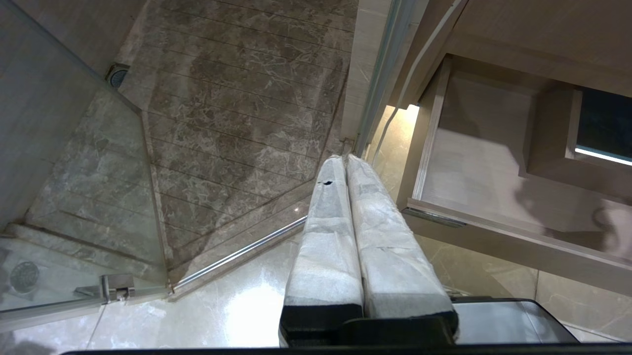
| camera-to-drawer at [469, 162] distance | 72.9 centimeters. |
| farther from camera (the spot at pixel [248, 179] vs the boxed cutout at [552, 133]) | The spot at pixel [248, 179]. |
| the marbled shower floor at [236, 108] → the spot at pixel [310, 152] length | 27.5 centimeters. |
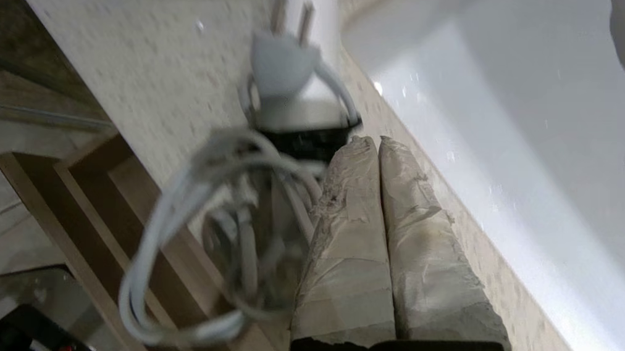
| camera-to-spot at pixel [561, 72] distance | 36.1 centimeters. |
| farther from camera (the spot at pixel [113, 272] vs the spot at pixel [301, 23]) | The spot at pixel [113, 272]. |
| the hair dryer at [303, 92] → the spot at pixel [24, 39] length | 118.2 centimeters. |
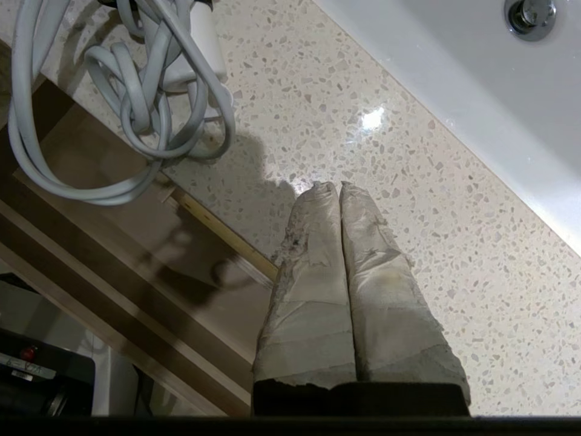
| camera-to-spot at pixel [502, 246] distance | 21.4 centimeters. |
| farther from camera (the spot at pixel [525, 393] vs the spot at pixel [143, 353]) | The spot at pixel [143, 353]. |
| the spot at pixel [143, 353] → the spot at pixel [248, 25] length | 52.1 centimeters. |
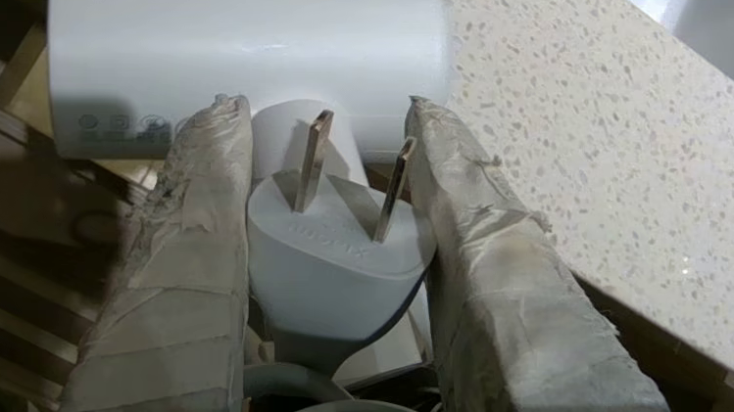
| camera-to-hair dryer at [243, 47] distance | 17.6 centimeters. |
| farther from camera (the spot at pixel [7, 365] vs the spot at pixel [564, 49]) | The spot at pixel [7, 365]. |
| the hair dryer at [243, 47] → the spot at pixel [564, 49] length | 18.0 centimeters. |
